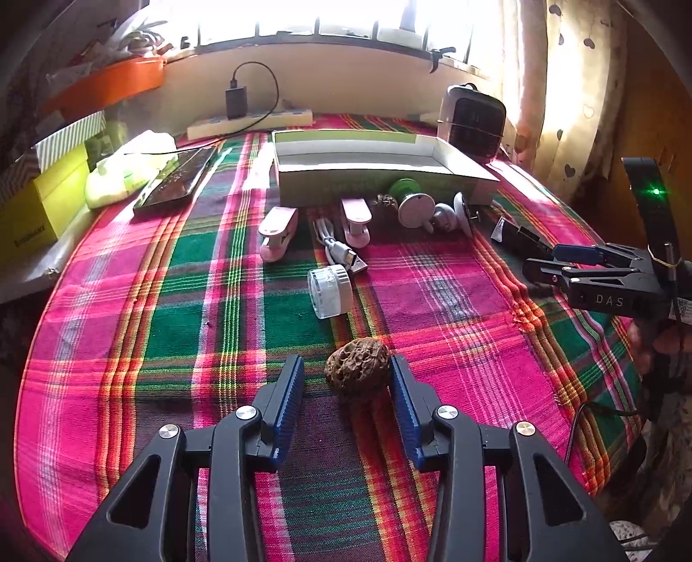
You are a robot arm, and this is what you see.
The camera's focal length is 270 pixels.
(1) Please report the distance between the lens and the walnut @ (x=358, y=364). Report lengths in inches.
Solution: 4.4 in.
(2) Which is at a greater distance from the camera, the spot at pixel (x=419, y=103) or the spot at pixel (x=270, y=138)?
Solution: The spot at pixel (x=419, y=103).
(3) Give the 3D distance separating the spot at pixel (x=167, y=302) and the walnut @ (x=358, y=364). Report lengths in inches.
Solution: 5.1 in.
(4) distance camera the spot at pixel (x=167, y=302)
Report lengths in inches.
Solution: 5.8 in.
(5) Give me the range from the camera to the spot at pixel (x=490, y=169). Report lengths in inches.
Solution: 15.4 in.
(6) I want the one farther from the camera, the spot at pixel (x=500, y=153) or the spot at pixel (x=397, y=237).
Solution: The spot at pixel (x=500, y=153).
